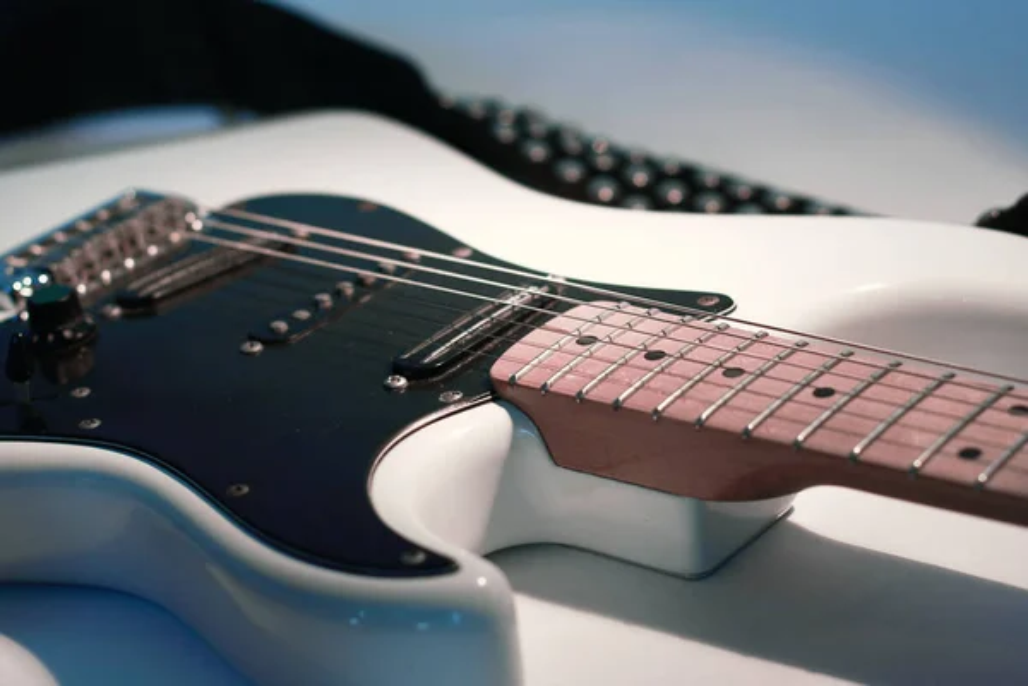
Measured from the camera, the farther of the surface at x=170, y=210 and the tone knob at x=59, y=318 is the surface at x=170, y=210.
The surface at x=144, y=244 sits 753 millimetres from the camera.
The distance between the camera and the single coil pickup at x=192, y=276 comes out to 718 millimetres.
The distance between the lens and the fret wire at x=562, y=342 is 629 millimetres.
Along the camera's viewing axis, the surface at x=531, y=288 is 670 millimetres out.
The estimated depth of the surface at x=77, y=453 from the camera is 614 millimetres.
